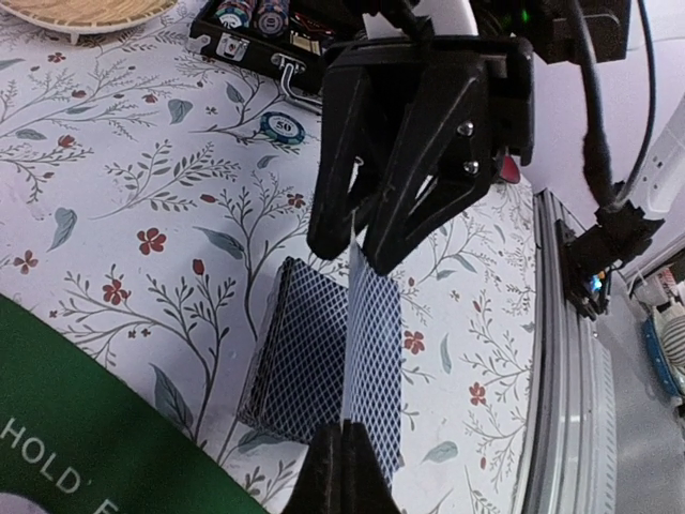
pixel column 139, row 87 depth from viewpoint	0.232 meters
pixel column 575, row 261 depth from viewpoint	0.442 meters
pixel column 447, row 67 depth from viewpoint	0.119 meters
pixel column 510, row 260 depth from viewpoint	0.361 meters
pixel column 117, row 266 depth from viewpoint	0.156 meters
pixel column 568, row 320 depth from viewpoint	0.368 meters
